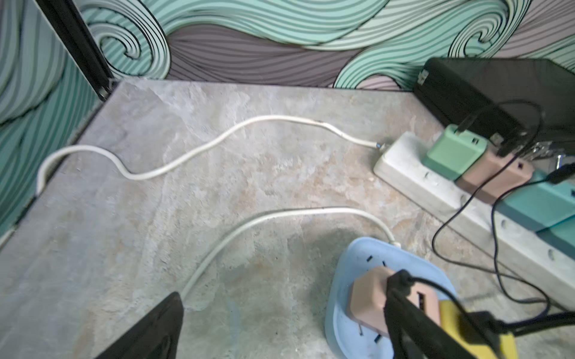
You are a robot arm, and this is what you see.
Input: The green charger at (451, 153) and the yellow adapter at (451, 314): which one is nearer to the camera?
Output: yellow adapter
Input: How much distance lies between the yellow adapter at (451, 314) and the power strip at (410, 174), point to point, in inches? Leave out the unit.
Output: 6.2
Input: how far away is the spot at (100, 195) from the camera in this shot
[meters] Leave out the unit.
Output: 0.231
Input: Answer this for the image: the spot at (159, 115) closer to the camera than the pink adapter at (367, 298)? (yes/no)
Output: No
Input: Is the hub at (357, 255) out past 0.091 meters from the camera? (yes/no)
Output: Yes
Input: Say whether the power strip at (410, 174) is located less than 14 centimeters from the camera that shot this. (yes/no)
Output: No
